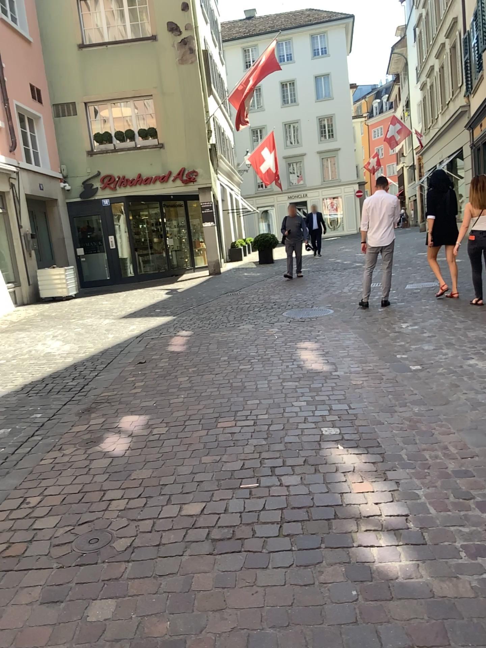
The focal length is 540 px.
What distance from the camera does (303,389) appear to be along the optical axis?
4.18 metres

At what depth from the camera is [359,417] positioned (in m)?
3.51

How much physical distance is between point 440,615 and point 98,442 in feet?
7.80

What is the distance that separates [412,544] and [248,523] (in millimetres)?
682

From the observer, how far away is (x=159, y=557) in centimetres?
218

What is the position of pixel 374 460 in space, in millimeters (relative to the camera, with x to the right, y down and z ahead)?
(689, 731, 2861)

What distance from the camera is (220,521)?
2.39 metres

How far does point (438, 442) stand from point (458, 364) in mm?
1672

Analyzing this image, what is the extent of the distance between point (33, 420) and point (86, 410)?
39 centimetres

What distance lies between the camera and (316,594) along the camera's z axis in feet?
6.12

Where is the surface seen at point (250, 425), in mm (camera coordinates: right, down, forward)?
(43, 673, 3537)

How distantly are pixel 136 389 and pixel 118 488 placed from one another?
5.99ft

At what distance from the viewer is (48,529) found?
251 centimetres

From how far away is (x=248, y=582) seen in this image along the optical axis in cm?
196

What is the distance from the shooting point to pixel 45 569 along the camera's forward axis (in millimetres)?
2193

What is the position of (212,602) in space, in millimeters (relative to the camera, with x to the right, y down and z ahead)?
(-109, 971, 1878)

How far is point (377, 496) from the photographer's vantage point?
249 centimetres
